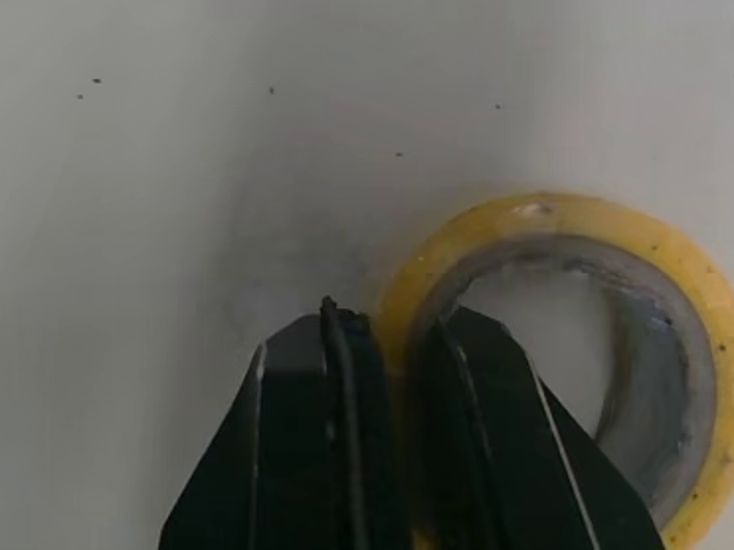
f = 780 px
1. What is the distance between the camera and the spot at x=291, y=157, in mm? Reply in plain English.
107 millimetres from the camera.
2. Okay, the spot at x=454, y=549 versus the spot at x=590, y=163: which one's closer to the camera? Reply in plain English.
Going with the spot at x=454, y=549.
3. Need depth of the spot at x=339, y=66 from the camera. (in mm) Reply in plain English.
Roughly 106 millimetres.
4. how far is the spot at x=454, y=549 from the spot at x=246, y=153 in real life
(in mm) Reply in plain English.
It comes to 60 millimetres.
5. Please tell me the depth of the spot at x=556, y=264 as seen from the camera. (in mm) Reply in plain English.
I'd estimate 94 millimetres.
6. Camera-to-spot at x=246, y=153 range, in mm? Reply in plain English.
Roughly 107 millimetres from the viewpoint.
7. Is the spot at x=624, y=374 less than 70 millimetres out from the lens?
No
